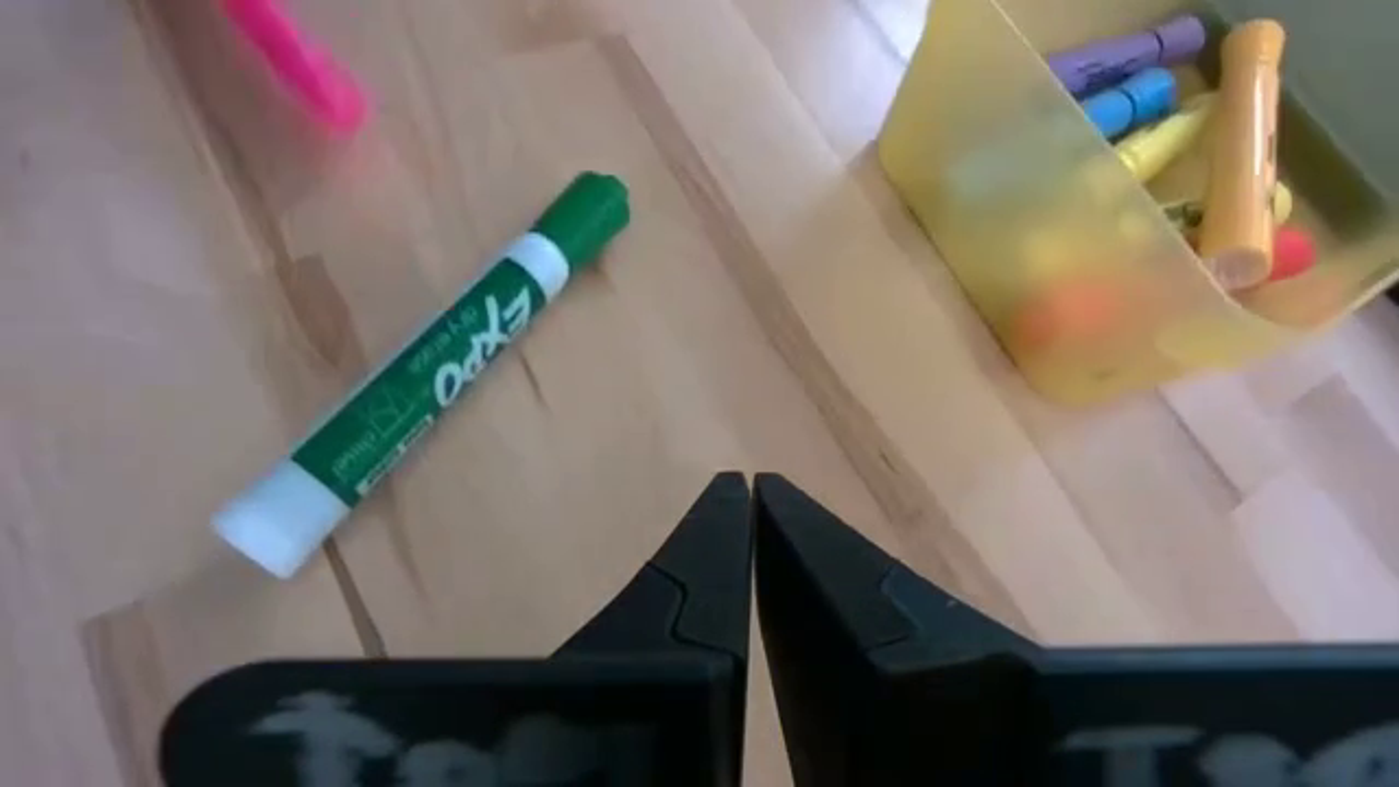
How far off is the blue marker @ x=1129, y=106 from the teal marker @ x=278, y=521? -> 11.2 inches.
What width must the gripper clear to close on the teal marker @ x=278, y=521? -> 0.6 inches.
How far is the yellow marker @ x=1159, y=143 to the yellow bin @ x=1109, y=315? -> 4.3 inches.
